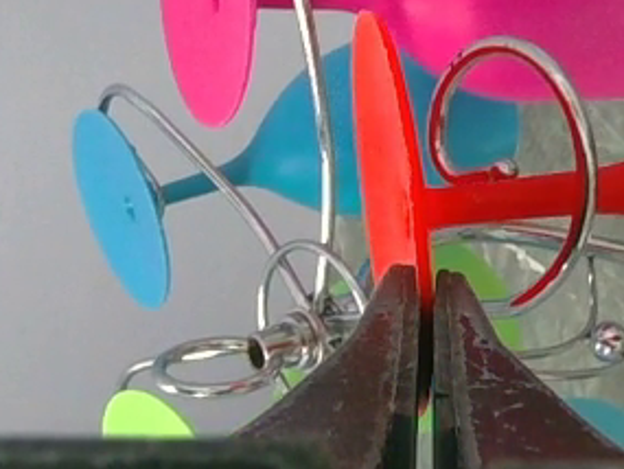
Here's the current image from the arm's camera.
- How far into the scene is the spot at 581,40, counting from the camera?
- 271mm
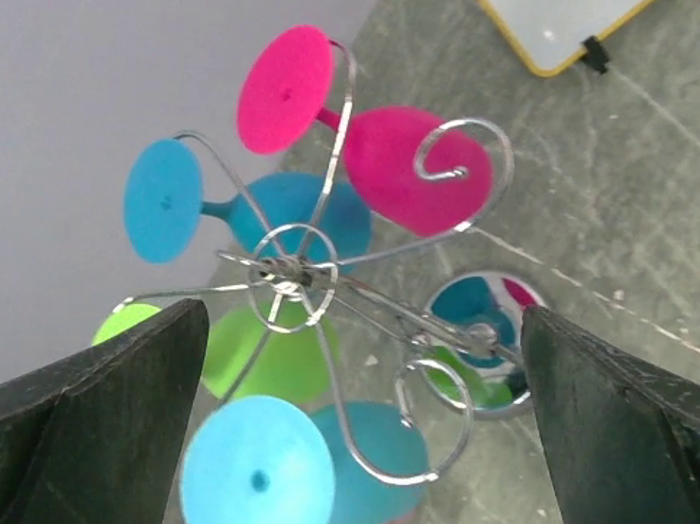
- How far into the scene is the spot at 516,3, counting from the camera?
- 548mm
